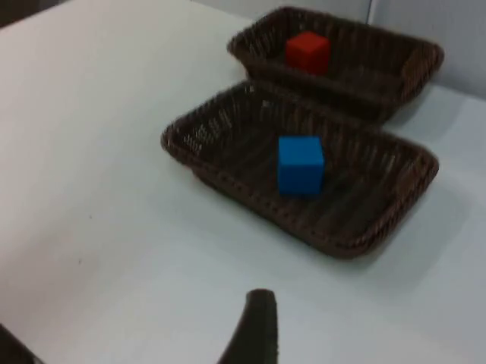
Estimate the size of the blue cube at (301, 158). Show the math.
True size ≈ 6.9 cm
Edges: (301, 136), (301, 195)
Size in pixels = 195 - 136 = 59 px
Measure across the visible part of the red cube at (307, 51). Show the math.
True size ≈ 6.8 cm
Edges: (286, 48), (329, 56)
Size in pixels = √((329 - 286)² + (56 - 48)²) = 44 px
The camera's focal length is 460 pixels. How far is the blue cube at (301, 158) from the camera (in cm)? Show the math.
Distance = focal length × true size / size in pixels = 460 × 6.9 / 59 = 53.8 cm
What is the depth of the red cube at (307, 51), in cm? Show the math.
Distance = focal length × true size / size in pixels = 460 × 6.8 / 44 = 71.1 cm
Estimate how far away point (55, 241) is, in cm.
52.5
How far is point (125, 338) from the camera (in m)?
0.439
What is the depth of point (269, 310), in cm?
10.2
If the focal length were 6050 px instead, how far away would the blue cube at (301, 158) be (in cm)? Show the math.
Distance = focal length × true size / size in pixels = 6050 × 6.9 / 59 = 707.5 cm
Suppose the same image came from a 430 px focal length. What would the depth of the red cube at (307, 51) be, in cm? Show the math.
Distance = focal length × true size / size in pixels = 430 × 6.8 / 44 = 66.5 cm
